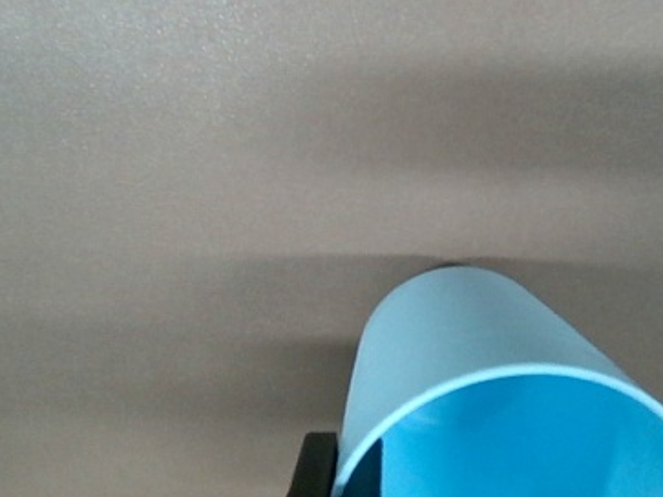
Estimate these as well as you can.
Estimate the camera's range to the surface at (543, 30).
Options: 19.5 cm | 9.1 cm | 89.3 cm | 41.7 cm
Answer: 19.5 cm
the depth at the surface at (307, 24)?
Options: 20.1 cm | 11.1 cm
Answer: 20.1 cm
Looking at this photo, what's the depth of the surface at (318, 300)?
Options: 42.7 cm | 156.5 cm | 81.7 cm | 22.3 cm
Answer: 22.3 cm
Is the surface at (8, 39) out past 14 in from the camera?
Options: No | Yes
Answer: No
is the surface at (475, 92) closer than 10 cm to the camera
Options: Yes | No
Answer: No
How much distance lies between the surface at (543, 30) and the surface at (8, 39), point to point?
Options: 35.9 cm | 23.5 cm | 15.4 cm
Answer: 15.4 cm
